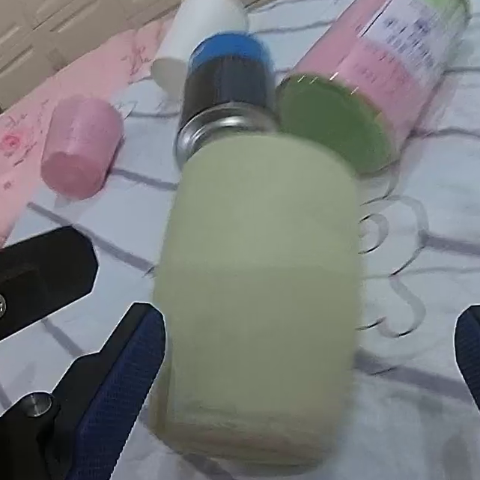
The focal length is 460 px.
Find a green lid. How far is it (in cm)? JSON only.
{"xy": [317, 109], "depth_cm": 21.5}
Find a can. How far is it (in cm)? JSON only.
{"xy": [355, 96], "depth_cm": 19.6}
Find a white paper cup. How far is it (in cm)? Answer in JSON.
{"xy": [210, 11], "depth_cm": 38.1}
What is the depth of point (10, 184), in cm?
87.3
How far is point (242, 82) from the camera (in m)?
0.255
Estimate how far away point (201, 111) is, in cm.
23.8
